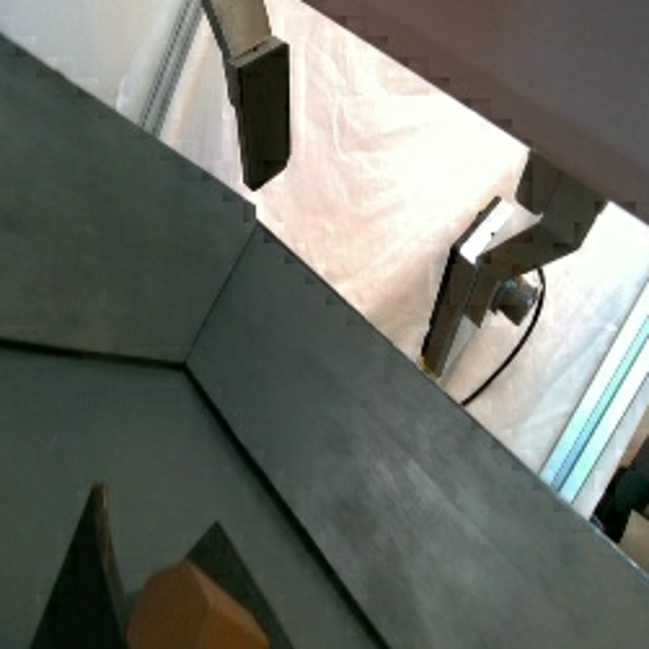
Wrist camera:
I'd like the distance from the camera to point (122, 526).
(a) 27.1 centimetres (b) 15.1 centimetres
a
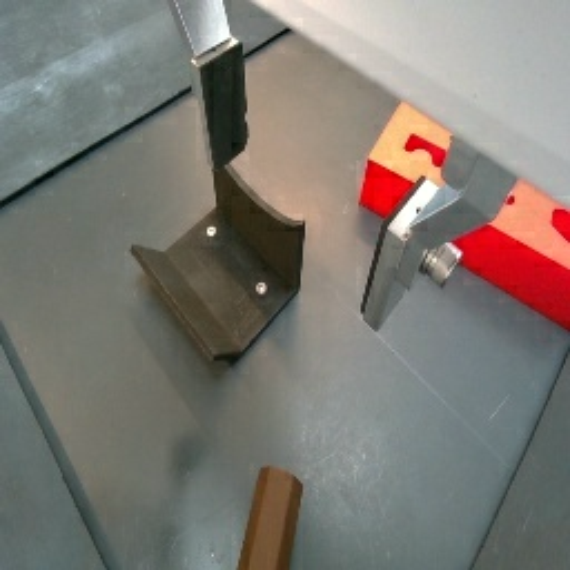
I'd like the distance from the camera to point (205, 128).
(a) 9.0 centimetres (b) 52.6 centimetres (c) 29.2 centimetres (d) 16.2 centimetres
d
